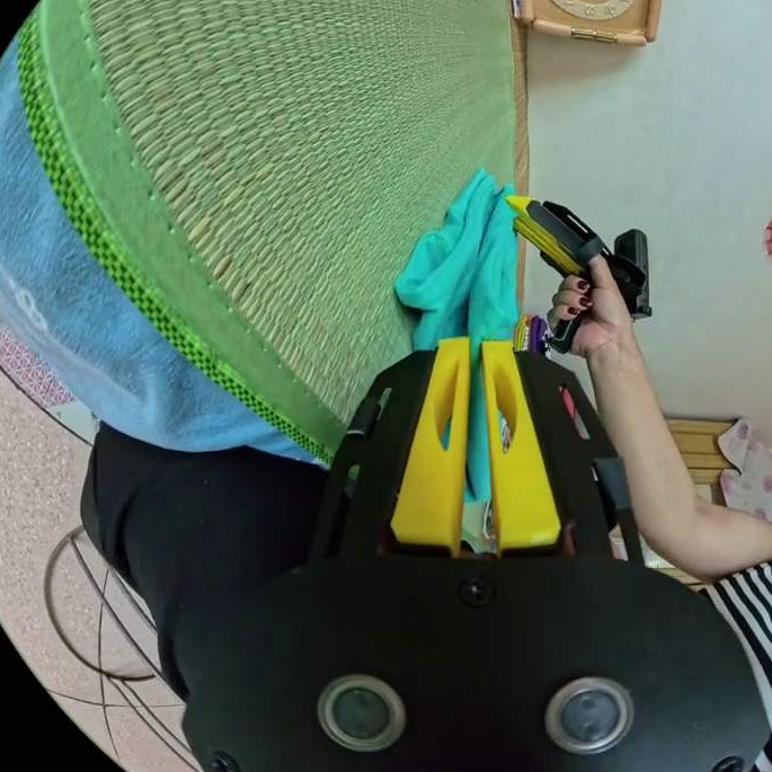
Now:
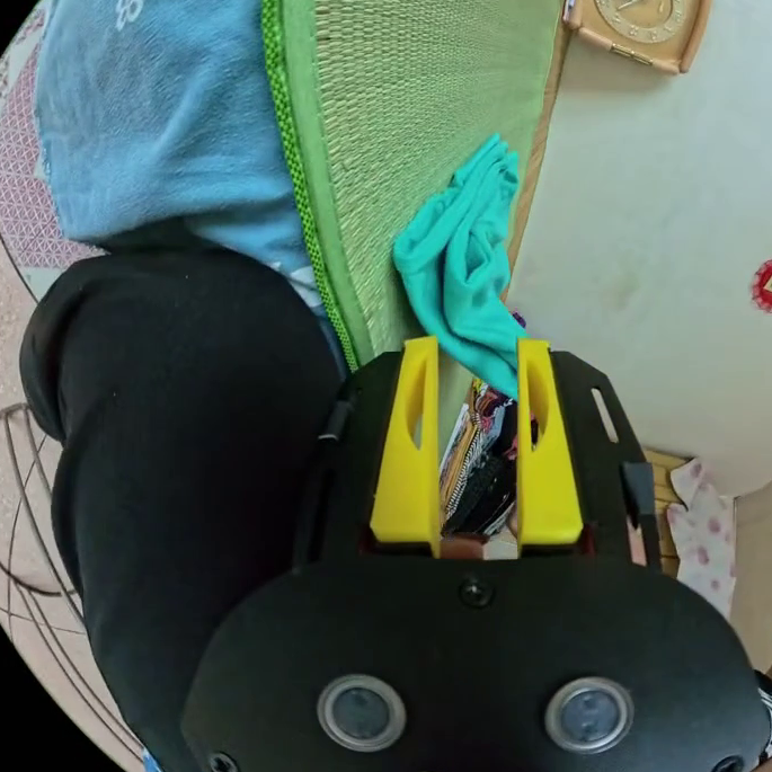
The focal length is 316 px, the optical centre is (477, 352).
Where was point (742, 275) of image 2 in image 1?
[753, 233]
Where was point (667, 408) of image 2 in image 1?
[703, 377]
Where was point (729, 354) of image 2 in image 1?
[755, 313]
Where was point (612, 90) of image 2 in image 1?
[582, 75]
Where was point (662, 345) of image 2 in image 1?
[686, 318]
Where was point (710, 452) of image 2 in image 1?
[754, 411]
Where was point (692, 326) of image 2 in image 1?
[713, 294]
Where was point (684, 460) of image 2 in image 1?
[729, 423]
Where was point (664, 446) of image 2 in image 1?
[707, 414]
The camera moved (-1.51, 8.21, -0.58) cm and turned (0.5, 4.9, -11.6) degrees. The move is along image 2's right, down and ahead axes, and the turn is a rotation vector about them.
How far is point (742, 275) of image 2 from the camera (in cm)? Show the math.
Match in image 1: (753, 233)
Lens distortion: too large to triangulate
Depth ~ 101.9 cm
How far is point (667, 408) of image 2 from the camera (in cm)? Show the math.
Match in image 1: (703, 377)
Lens distortion: too large to triangulate
Depth ~ 182.7 cm
